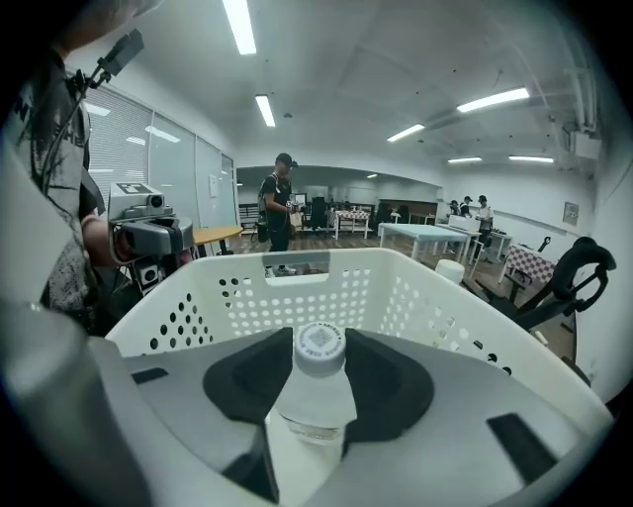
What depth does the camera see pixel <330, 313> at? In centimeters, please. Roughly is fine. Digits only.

20

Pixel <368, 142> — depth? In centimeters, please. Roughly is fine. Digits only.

387

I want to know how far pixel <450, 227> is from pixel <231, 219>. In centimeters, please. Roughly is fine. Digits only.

549

